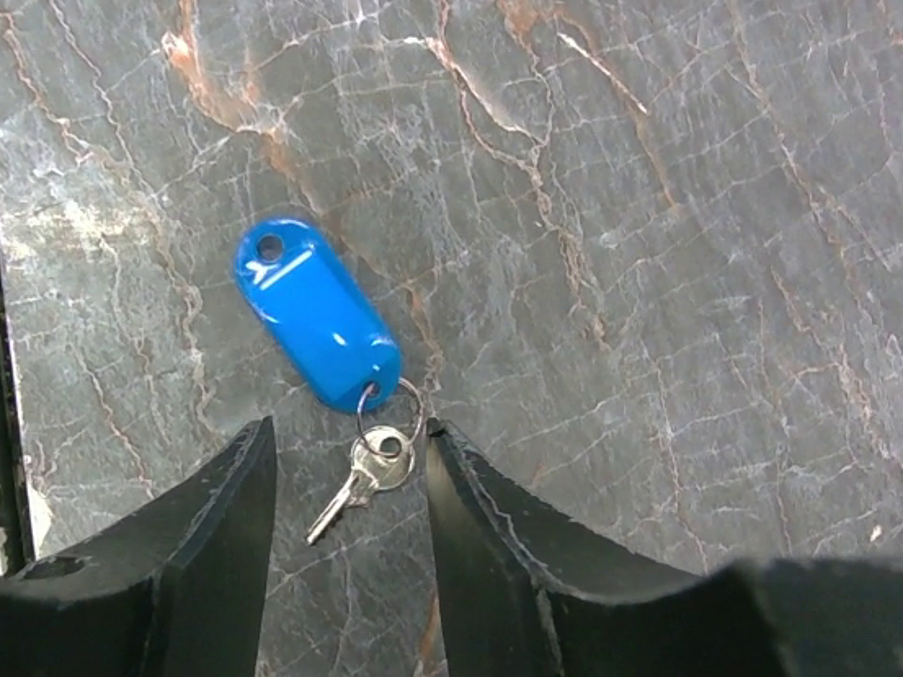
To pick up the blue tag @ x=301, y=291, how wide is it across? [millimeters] roughly 21 mm
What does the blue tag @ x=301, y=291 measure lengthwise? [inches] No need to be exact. Somewhere around 2 in.
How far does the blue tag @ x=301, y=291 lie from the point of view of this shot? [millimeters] I'd estimate 155 mm.
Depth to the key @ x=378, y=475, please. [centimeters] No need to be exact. I'd estimate 17 cm.
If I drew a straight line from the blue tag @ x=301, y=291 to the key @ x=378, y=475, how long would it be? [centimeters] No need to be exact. Somewhere around 5 cm.
